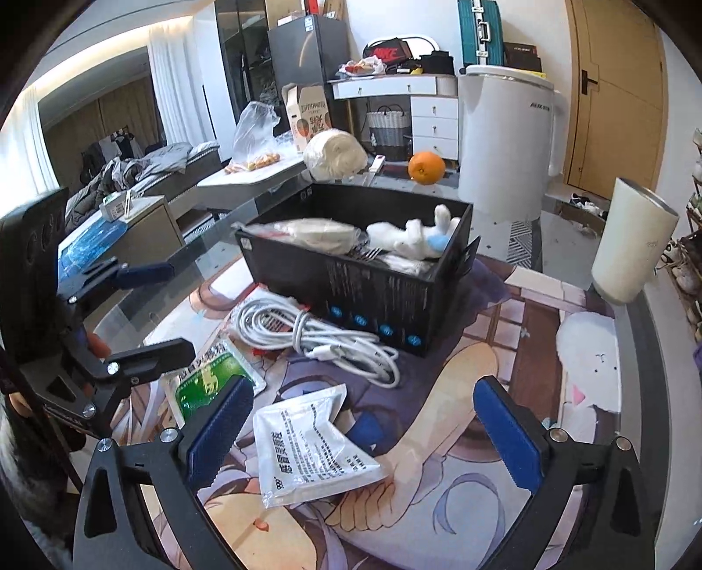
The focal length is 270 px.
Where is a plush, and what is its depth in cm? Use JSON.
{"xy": [417, 242], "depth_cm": 23.1}
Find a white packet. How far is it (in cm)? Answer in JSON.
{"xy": [308, 460], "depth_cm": 12.9}
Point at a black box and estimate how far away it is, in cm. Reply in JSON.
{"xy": [354, 293], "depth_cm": 18.2}
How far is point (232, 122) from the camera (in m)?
2.274
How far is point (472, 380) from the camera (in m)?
0.174
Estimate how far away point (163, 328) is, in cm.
23.8
